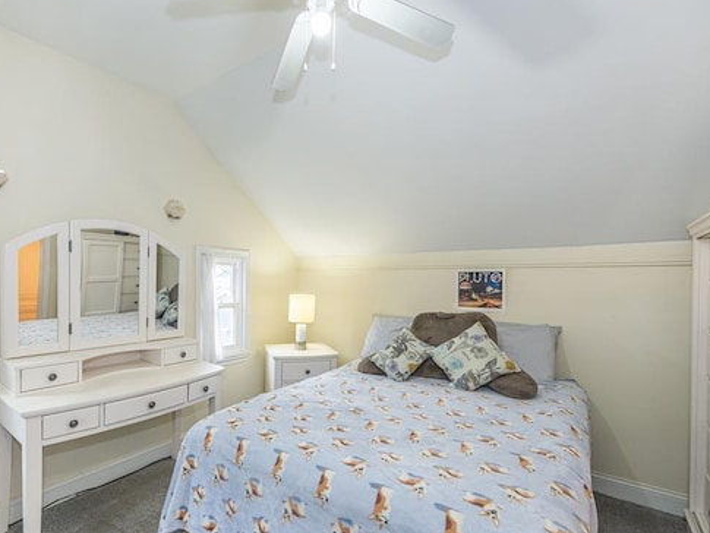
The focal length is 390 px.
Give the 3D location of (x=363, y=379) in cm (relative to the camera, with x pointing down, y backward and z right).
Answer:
(76, -258, 4)

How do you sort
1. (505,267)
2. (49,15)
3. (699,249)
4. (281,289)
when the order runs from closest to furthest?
(49,15), (699,249), (505,267), (281,289)

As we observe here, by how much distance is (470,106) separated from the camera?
226 centimetres

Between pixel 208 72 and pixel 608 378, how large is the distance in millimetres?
3286

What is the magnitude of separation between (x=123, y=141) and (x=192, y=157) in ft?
1.79

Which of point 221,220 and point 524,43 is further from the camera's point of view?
point 221,220

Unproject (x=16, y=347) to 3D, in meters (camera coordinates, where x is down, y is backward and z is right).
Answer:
(0.43, -1.84, -1.79)

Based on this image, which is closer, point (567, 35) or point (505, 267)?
point (567, 35)

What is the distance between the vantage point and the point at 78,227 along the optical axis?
2101 millimetres

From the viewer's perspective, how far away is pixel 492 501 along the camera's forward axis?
4.07 ft

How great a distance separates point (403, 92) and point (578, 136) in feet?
3.16

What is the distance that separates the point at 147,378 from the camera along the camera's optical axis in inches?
86.0

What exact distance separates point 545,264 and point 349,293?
5.39 feet

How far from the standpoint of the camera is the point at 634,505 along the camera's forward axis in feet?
8.55

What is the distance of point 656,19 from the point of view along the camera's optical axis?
5.82ft

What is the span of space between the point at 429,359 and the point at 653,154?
168 centimetres

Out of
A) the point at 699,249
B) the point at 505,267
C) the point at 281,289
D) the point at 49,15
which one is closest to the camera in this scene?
the point at 49,15

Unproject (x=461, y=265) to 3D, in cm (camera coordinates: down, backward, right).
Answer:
(0, -327, 83)

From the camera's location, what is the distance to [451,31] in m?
1.49

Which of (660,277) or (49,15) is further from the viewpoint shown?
(660,277)

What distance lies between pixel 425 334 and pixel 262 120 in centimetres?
191

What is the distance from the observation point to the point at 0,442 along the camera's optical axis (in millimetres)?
1795

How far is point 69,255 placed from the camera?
2.07m
